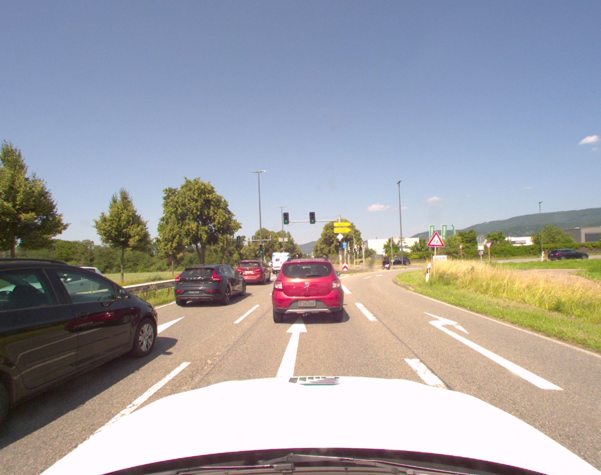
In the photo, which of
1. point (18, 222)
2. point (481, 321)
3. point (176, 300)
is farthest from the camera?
point (18, 222)

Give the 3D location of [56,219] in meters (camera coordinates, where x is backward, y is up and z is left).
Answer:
(-23.48, 1.23, 17.80)

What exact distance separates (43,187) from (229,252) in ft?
159

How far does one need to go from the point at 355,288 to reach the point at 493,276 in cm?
653

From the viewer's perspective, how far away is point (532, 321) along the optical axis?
21.4 feet

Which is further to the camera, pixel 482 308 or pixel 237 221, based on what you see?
pixel 237 221

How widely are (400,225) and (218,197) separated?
1313 inches

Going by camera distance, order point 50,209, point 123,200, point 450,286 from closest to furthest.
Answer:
point 450,286 < point 50,209 < point 123,200

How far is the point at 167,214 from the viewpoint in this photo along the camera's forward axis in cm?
5301

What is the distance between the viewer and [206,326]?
724 centimetres

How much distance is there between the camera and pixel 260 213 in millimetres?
38317

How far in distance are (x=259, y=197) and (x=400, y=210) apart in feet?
69.3

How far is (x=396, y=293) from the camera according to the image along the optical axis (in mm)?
12868

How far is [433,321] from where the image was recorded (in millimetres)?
7054

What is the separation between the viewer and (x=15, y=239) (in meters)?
22.6

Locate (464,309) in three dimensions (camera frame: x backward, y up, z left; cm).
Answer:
(-852, -202, -461)

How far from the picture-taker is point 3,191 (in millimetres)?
21619

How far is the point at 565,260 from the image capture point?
37674 mm

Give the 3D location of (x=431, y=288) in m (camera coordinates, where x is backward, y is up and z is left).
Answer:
(-13.60, -2.27, -5.85)

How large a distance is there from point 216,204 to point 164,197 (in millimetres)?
8732

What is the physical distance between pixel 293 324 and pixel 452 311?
14.6 ft

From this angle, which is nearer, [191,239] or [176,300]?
[176,300]

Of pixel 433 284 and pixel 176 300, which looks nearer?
pixel 176 300
